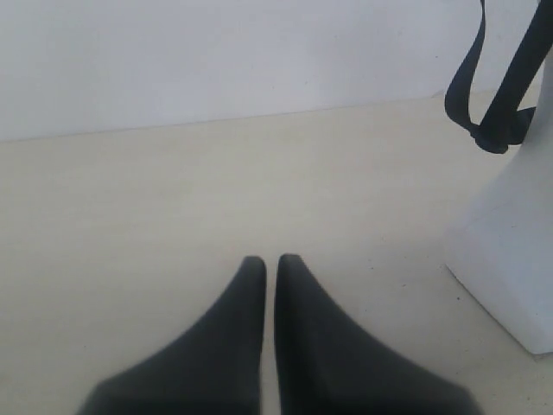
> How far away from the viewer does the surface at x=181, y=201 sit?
about 50.7 centimetres
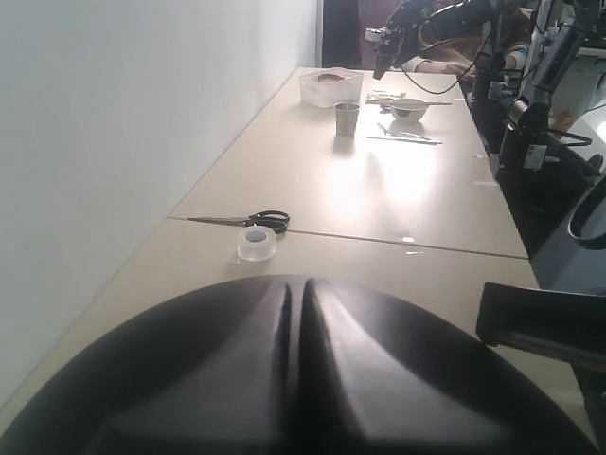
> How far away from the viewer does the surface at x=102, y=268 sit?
about 75.1 centimetres
